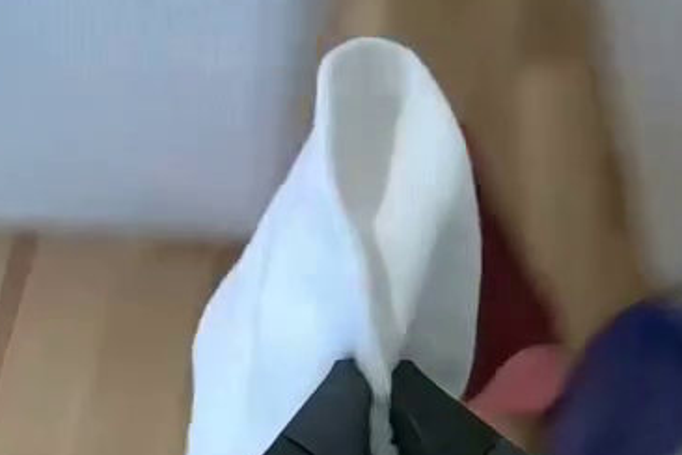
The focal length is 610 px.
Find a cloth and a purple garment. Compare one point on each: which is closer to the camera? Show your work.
Cloth: pixel (351, 280), depth: about 10.6 cm
Purple garment: pixel (671, 381), depth: about 28.0 cm
Compare the depths: 10.6 < 28.0
Answer: cloth
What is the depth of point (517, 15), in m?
0.401
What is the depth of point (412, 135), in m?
0.118
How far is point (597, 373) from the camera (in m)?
0.292
